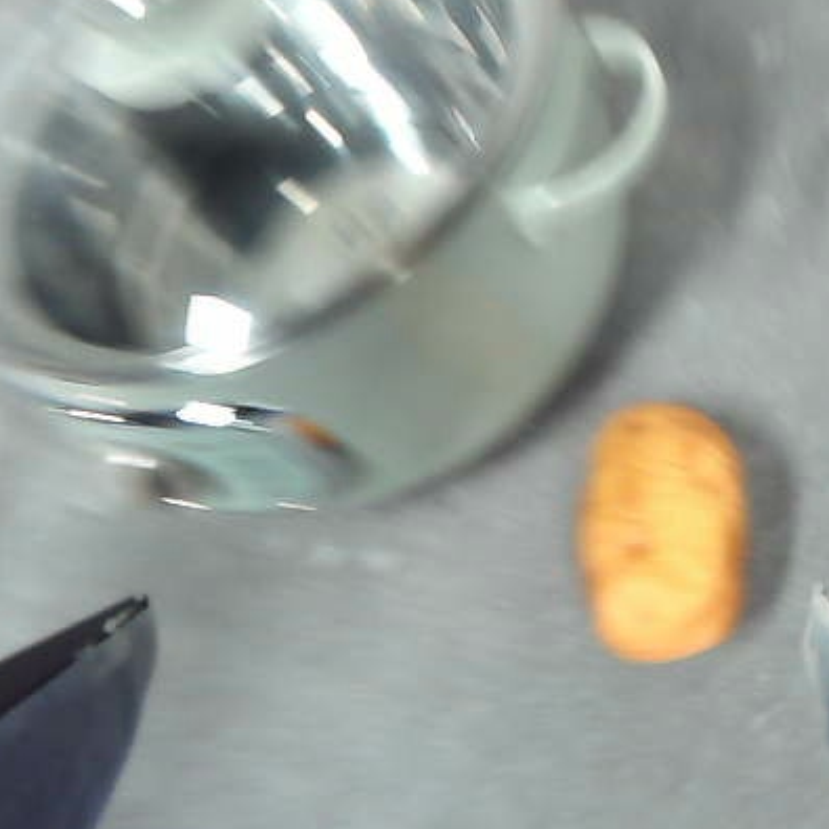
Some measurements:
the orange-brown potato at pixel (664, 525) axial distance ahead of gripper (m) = 0.159
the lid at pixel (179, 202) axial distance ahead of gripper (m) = 0.307
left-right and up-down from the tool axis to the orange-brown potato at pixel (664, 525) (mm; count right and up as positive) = +53, -64
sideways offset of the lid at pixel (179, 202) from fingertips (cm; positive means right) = -13.9
